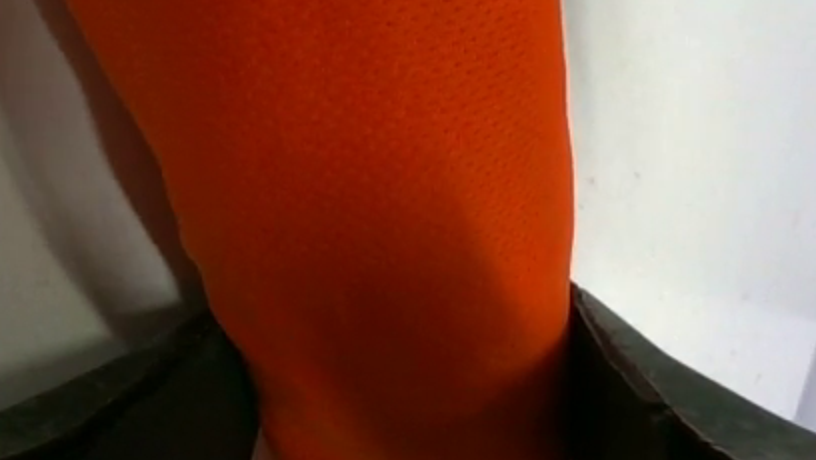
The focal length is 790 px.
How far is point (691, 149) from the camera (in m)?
0.351
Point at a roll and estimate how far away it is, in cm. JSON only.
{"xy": [349, 131], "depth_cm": 9.7}
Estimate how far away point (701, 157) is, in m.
0.364
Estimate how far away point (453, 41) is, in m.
0.097
